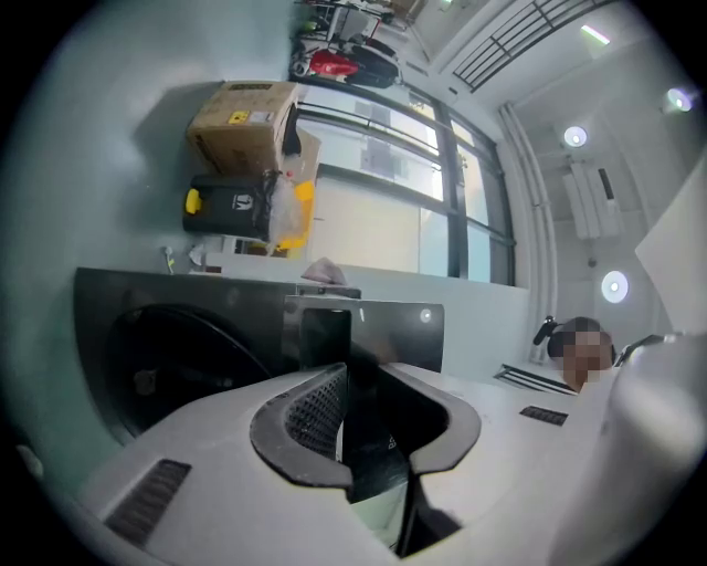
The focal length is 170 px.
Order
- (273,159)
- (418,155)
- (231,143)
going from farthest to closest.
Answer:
1. (418,155)
2. (273,159)
3. (231,143)

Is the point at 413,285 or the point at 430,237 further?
the point at 430,237

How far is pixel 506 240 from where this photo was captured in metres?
2.637

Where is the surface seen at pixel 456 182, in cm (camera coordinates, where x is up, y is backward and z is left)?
(140.1, -204.3, -144.0)

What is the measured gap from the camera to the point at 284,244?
3.135 feet

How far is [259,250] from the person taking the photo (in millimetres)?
1335

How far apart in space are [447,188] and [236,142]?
2500mm

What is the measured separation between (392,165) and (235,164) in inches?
67.46

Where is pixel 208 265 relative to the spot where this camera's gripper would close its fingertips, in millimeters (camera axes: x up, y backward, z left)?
(140, -779, 994)

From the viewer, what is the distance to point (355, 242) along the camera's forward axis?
162.4 cm

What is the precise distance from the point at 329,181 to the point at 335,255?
77.7 cm

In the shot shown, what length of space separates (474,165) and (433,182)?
5.103ft

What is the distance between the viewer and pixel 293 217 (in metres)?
0.788

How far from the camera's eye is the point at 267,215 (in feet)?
2.329

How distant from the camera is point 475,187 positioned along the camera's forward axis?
241.7 centimetres

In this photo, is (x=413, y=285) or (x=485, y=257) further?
(x=485, y=257)

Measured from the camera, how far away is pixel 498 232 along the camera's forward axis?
2.508m

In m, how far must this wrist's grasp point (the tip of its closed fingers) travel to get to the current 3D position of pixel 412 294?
1.427

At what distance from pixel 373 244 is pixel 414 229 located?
59.3 cm

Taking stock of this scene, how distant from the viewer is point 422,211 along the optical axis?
6.376ft

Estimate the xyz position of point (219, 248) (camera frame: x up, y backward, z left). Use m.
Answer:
(0.238, -1.070, 1.071)

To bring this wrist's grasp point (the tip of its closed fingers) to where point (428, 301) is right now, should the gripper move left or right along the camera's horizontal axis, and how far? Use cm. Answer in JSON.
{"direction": "right", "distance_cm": 65.3}

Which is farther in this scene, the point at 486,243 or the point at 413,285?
the point at 486,243

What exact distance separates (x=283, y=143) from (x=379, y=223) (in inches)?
46.64

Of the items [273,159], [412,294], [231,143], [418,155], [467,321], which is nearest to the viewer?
[231,143]

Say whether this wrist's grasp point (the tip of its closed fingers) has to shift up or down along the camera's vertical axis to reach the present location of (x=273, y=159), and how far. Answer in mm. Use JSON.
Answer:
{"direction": "up", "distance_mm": 692}

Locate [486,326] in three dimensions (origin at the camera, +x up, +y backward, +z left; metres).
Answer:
(-0.618, -1.815, -1.662)
